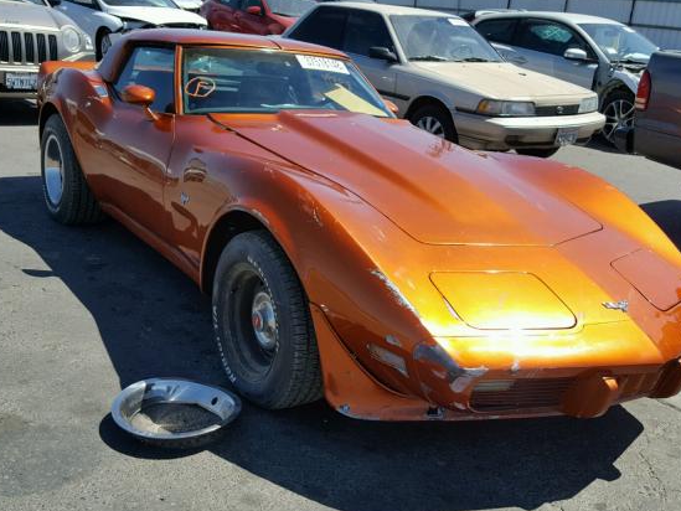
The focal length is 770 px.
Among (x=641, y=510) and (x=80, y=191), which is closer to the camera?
(x=641, y=510)

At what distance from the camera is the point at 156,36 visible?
452 centimetres

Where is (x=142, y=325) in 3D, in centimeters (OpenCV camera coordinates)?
(-97, 34, 381)

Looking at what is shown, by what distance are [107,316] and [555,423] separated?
7.25ft

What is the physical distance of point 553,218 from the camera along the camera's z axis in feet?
10.8

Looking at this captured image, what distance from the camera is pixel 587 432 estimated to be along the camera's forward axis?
3164 millimetres

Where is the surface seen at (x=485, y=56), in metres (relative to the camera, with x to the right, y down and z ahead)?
(1.65, -2.26, 8.80)

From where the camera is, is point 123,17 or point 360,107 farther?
point 123,17

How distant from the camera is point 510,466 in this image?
2869 mm

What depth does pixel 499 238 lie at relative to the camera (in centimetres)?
301

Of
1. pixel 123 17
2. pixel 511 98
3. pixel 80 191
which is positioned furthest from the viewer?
pixel 123 17

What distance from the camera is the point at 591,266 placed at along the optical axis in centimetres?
296

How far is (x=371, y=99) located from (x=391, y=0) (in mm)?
24111

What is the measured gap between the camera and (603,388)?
8.24ft

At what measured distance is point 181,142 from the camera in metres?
3.76

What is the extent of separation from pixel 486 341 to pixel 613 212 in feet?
4.74

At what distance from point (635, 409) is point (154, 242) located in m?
2.50

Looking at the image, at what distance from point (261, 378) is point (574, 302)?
1.25m

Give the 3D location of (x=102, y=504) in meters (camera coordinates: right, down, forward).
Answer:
(-0.76, 0.80, 2.48)

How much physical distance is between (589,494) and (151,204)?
251 cm

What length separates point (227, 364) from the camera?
3.27 metres

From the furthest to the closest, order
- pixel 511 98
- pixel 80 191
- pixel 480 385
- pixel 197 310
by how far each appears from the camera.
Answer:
pixel 511 98, pixel 80 191, pixel 197 310, pixel 480 385
